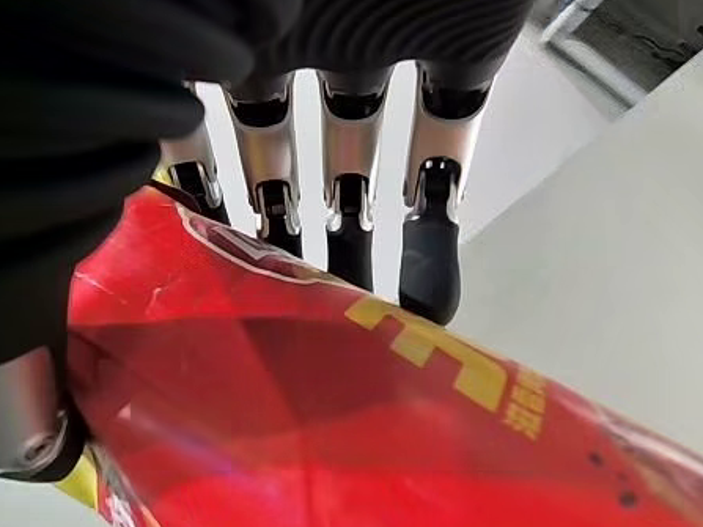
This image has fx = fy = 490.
Guess how far point 167,485 is from the lens.
About 8.2 cm from the camera.
Find out if point 324,494 is farther than 10 cm from the camera
(yes/no)
no
Report the point-to-point distance between point 276,192 and point 49,307.
Straight line: 8.9 cm.
I'd like to know the distance between point 324,494 and point 559,519.
They're about 3.5 cm apart.
Who's farther from the camera here, point 87,490 or point 49,307?
The more distant is point 87,490.
is point 276,192 behind point 381,55 depth-wise
(yes/no)
yes
How much distance separates the camera from point 559,519?
Its depth is about 7.6 cm.
